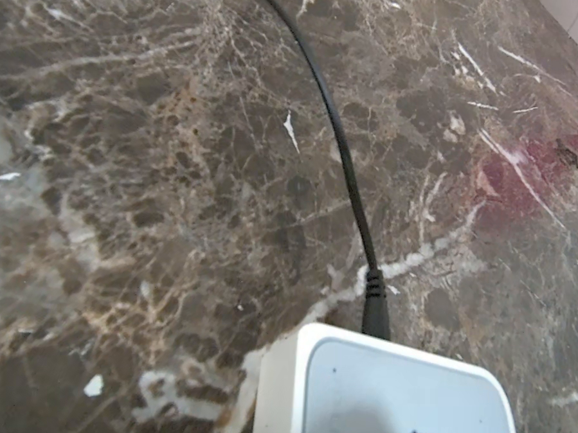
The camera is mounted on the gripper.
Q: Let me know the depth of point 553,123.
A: 290 millimetres
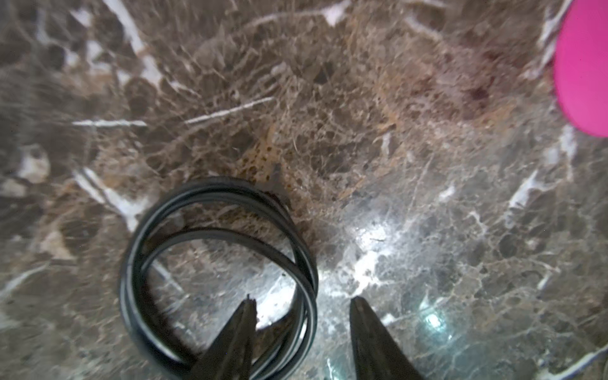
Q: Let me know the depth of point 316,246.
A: 109 millimetres
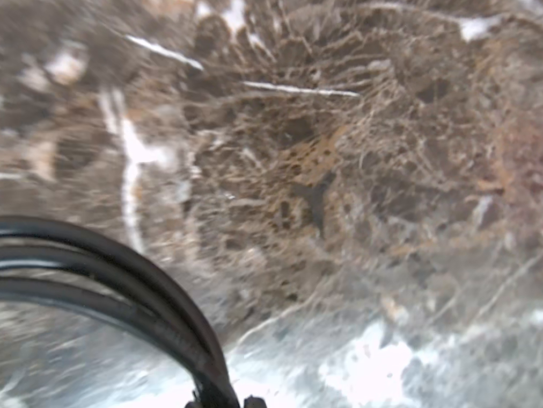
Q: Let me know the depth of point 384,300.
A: 136 millimetres
